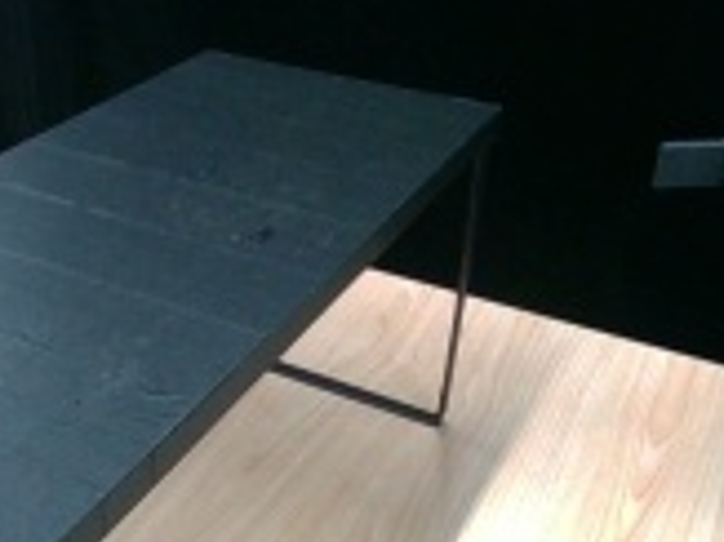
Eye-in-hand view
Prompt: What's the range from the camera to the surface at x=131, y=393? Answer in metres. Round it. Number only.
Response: 0.29

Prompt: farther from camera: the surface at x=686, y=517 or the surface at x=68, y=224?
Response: surface at x=686, y=517

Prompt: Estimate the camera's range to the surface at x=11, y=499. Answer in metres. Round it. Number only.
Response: 0.25

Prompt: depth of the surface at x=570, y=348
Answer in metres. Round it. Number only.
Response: 0.78

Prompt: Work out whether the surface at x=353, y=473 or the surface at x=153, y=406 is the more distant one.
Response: surface at x=353, y=473

